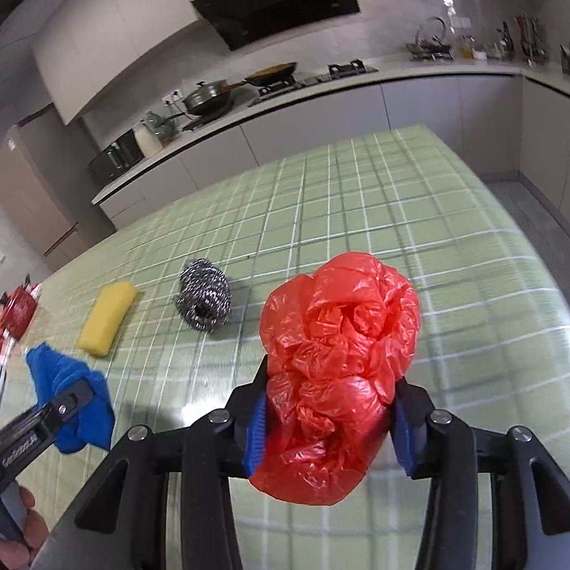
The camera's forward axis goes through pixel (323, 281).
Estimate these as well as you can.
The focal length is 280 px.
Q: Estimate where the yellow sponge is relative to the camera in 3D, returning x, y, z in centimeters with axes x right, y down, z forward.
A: (-26.0, 1.3, 27.2)
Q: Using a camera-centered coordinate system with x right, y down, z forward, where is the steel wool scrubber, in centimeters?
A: (-9.3, 0.8, 19.7)
